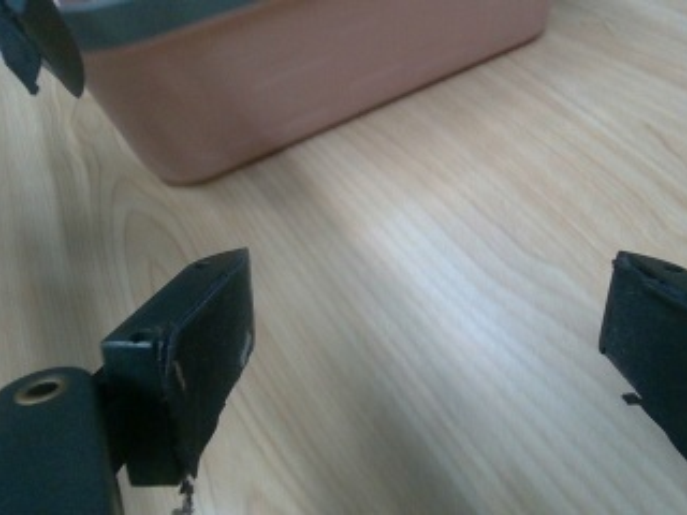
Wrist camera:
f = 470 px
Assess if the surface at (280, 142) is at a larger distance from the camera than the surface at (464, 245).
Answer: Yes.
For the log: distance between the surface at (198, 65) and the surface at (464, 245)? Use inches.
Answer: 5.0
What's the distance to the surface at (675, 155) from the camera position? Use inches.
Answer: 7.7
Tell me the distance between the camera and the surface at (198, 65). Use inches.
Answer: 7.4
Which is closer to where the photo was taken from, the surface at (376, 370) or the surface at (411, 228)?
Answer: surface at (376, 370)
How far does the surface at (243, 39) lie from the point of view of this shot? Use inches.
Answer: 7.4
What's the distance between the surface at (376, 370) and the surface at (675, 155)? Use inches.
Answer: 6.5
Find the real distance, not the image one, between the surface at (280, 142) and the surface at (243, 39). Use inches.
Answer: 2.2
